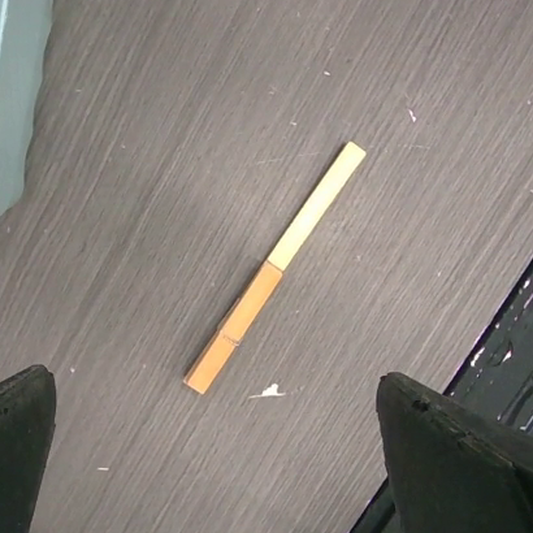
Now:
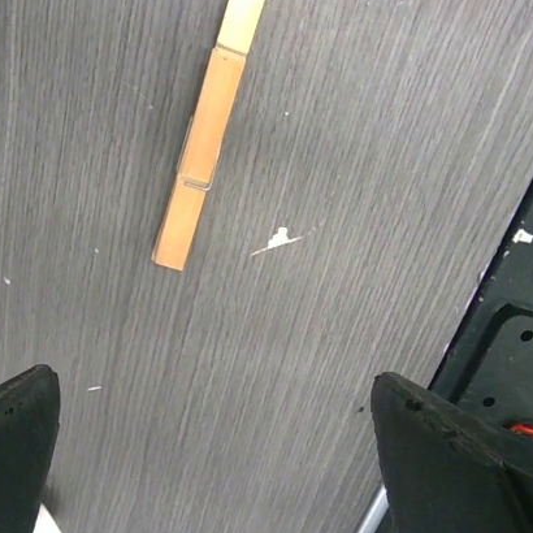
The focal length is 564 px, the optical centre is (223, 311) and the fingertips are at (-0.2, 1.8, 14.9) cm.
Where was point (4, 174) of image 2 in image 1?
[101, 298]
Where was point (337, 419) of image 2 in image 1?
out of view
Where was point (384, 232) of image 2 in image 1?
[341, 404]
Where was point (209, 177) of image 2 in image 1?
[240, 337]
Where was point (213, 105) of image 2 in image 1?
[255, 295]
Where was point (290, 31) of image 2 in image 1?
[311, 265]
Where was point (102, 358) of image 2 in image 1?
[118, 445]
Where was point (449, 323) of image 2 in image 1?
[373, 483]
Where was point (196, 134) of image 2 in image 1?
[239, 309]
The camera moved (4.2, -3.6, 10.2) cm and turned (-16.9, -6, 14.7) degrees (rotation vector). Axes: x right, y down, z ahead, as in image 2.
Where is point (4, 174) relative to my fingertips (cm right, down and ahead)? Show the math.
Match in image 1: (101, 298)
Lens distortion: small
Corrected for the turn = (101, 298) rotated by (16.9, 6, -14.7) degrees = (136, 154)
Disparity in x = 136 - 4 = 132 px
Pixels from centre = 136 - 223 = -87 px
Depth = (focal length * move right - pixels from centre * move ahead) / disparity = (564 * 4.2 - (-87) * 10.2) / 132 = (2368.8 - (-887.4)) / 132 = 3256.2 / 132 = 24.7 cm
Right of the camera = (x - centre x) * depth / focal length = (4 - 223) * 24.7 / 564 = -9.6 cm
Down from the camera = (y - centre y) * depth / focal length = (174 - 311) * 24.7 / 564 = -6.0 cm
Offset = (right, down, depth) - fingertips = (-9.6, -6.0, 24.7) - (-0.2, 1.8, 14.9) = (-9.4, -7.8, 9.8) cm
Is that point where the fingertips would close? no
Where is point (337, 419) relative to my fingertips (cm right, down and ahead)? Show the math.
Match in image 1: out of view, so can't triangulate
Depth ≈ 30.1 cm
Right of the camera = (x - centre x) * depth / focal length = (337 - 223) * 30.1 / 564 = 6.1 cm
Down from the camera = (y - centre y) * depth / focal length = (419 - 311) * 30.1 / 564 = 5.8 cm
Offset = (right, down, depth) - fingertips = (6.1, 5.8, 30.1) - (-0.2, 1.8, 14.9) = (6.3, 4.0, 15.2) cm
Is that point where the fingertips would close? no
